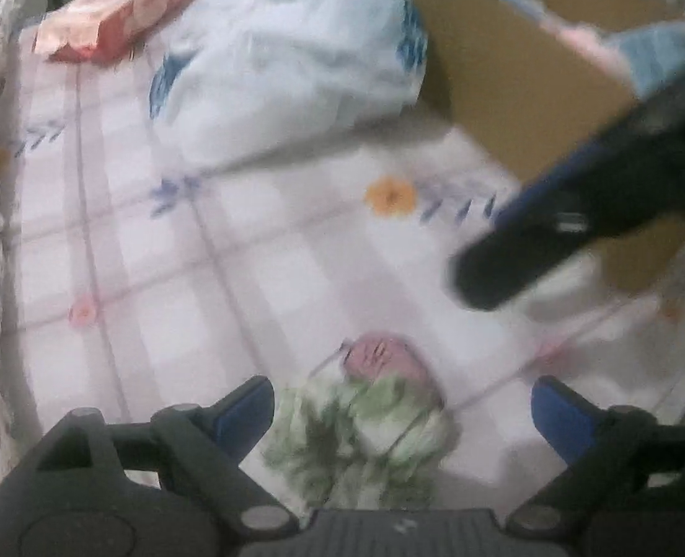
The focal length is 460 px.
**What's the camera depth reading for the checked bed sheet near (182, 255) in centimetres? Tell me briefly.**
Around 28.1 centimetres.

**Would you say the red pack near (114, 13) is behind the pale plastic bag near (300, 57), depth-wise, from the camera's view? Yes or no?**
Yes

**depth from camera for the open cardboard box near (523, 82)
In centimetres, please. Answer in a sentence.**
The camera is 26.9 centimetres from the open cardboard box near (523, 82).

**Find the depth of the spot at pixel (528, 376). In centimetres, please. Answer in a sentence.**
That's 24.0 centimetres.

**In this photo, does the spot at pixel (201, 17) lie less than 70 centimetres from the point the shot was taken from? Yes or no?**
Yes

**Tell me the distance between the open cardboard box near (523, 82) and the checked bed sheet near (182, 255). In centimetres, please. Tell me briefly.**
Looks like 24.8 centimetres.

